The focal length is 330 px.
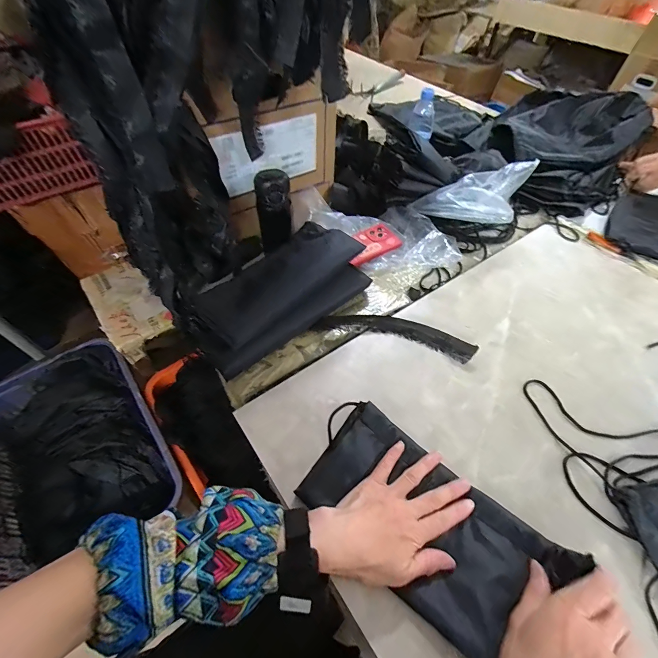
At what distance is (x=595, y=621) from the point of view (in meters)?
0.256

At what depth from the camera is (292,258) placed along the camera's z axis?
0.551m

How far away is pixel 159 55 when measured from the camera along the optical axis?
1.189 feet

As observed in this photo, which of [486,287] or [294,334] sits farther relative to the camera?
[486,287]

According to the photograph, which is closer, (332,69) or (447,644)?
(447,644)

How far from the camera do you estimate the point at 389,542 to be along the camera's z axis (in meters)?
0.312

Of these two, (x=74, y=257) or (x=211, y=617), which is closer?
(x=211, y=617)

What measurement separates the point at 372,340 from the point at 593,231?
1.841 feet

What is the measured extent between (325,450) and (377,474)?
0.068 meters

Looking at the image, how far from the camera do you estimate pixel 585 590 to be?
26.8cm

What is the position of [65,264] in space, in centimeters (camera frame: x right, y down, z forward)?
(-91.3, -22.3, 113.3)

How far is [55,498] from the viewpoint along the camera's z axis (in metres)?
0.868

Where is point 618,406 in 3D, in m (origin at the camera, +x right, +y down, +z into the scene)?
(0.401, 0.107, 0.453)

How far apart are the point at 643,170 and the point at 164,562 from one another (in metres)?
1.081

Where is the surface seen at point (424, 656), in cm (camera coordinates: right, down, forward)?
(8.6, 29.6, 29.5)

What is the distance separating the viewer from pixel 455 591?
1.036 ft

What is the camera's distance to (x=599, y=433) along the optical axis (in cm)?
42.6

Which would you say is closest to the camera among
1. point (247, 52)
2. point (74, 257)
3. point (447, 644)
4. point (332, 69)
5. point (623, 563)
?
point (447, 644)

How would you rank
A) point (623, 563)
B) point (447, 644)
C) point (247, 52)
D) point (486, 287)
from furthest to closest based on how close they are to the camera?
point (486, 287)
point (247, 52)
point (623, 563)
point (447, 644)

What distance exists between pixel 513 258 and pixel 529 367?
9.53 inches

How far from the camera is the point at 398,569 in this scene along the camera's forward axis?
1.012 feet

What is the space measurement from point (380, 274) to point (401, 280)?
4.2cm

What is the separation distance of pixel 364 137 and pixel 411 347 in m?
0.582
